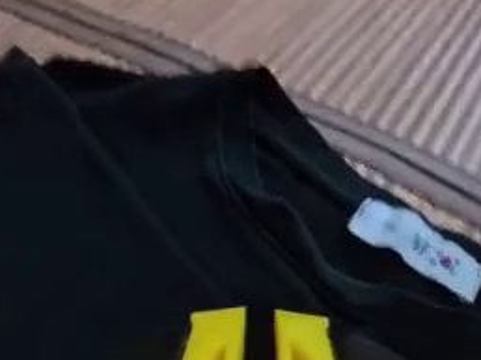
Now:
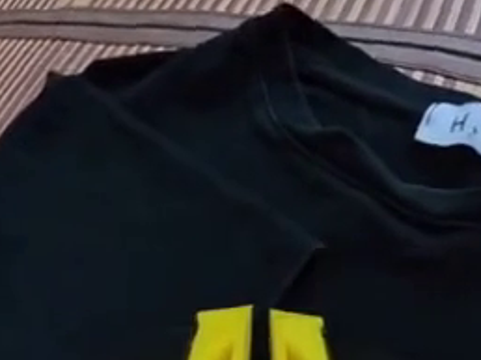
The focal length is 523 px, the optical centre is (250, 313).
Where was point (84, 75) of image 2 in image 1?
[45, 68]
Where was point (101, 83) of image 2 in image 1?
[63, 82]
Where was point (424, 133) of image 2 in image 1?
[356, 226]
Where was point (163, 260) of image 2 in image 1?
[86, 281]
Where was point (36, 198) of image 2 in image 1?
out of view
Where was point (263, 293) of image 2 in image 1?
hidden
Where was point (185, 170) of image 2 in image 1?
[126, 198]
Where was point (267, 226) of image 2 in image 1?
[196, 276]
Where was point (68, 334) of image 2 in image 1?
out of view
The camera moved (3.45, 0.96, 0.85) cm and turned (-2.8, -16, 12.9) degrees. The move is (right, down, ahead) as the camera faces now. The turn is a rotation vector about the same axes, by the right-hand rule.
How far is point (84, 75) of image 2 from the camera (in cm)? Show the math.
Match in image 1: (45, 68)
Lens distortion: too large to triangulate
Depth by eye: about 36.1 cm
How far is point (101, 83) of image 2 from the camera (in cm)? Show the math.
Match in image 1: (63, 82)
Lens distortion: too large to triangulate
Depth by eye: about 35.2 cm
